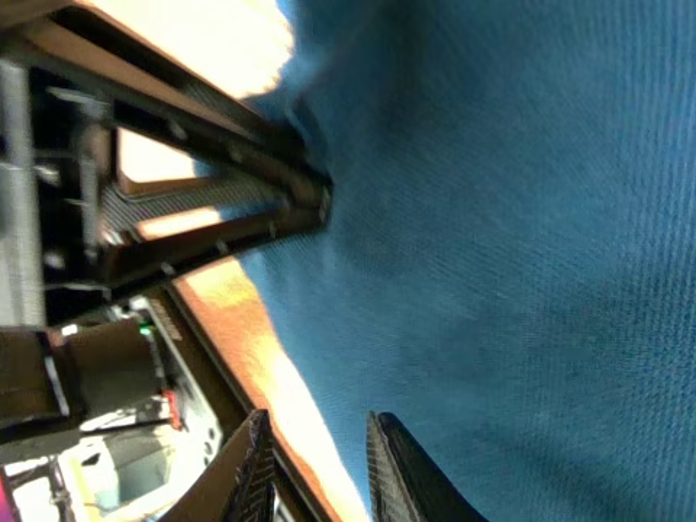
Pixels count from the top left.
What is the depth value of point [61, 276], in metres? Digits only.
0.105
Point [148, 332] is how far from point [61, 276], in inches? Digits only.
9.5
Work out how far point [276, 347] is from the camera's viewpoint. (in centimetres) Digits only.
25.9
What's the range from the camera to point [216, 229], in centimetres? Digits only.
12.5
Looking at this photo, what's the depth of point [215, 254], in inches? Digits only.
4.9
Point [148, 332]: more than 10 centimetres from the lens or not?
Yes
